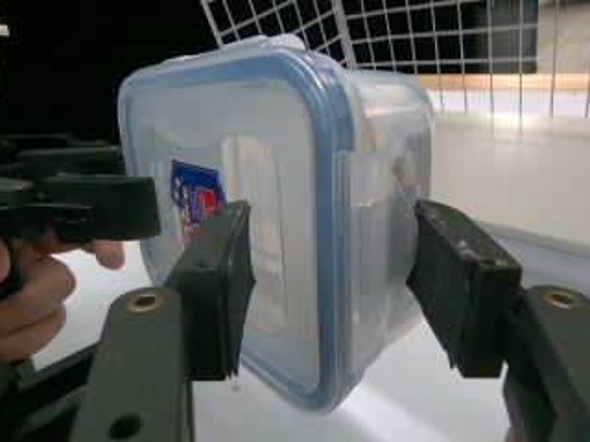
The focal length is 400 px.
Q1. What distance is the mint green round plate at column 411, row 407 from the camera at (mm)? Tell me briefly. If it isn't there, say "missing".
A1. missing

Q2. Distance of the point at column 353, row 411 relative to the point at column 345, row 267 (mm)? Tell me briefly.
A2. About 140 millimetres, straight-line.

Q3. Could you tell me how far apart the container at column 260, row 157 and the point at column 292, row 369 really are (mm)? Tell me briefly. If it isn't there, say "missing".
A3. Just about 59 millimetres.

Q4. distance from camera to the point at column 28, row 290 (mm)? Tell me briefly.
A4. I'd estimate 199 millimetres.

